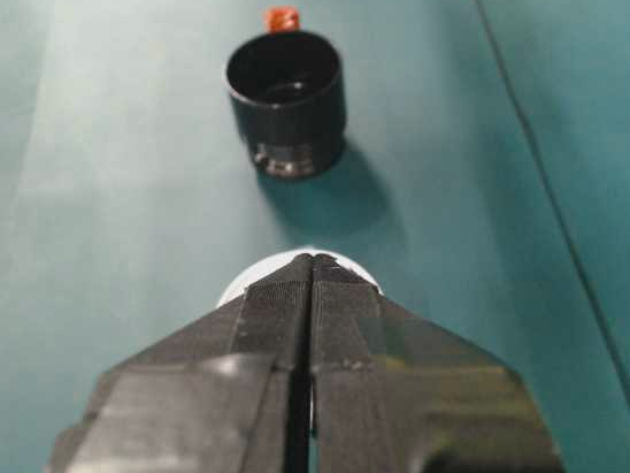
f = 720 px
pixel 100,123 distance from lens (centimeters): 51.1
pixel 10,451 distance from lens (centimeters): 36.1
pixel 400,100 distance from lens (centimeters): 49.5
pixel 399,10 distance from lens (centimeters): 55.7
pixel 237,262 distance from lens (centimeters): 42.2
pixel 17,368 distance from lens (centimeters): 39.2
